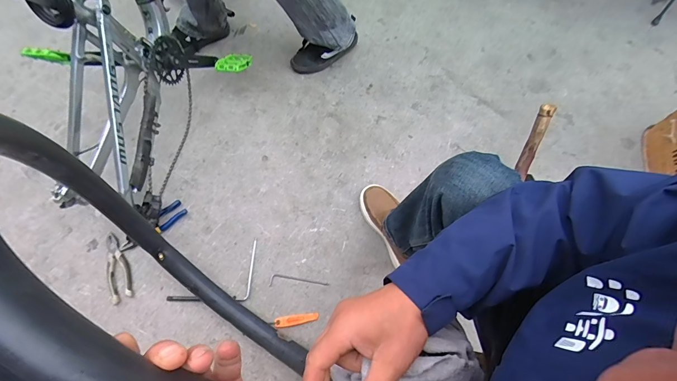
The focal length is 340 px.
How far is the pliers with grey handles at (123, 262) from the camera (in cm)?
91.0
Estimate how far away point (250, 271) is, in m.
0.912
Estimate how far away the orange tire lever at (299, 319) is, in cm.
86.3
